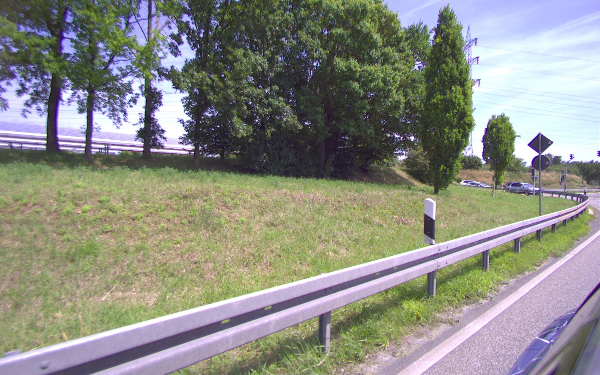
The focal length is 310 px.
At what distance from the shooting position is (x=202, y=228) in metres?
6.72

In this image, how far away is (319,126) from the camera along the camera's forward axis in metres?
16.7

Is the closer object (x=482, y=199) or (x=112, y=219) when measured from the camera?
(x=112, y=219)

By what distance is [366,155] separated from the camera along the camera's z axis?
24454mm

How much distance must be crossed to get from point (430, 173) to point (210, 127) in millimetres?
12081

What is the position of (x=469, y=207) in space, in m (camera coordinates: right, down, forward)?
(8.26, 1.06, 14.74)

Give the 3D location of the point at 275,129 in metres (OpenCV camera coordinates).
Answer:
(-1.12, -2.84, 16.84)

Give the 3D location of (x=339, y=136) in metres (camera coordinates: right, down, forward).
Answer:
(3.02, -3.21, 21.57)

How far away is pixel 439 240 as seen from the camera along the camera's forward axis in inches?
342

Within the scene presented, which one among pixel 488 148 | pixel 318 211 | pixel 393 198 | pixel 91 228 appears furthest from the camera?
pixel 488 148

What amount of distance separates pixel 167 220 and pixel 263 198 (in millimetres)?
2936

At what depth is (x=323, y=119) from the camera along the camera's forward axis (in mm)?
15984

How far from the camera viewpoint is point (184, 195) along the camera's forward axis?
7.78 meters

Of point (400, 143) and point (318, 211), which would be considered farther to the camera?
point (400, 143)

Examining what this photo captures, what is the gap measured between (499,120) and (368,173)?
58.2 ft

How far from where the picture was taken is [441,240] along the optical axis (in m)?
8.60

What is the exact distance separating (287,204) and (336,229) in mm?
1663

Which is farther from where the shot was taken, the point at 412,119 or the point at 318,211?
the point at 412,119

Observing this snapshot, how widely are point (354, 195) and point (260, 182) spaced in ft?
11.6

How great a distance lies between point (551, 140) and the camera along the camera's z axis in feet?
38.8

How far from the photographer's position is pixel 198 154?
15868 mm

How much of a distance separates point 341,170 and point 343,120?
558cm

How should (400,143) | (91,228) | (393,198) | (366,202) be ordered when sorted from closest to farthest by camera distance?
1. (91,228)
2. (366,202)
3. (393,198)
4. (400,143)
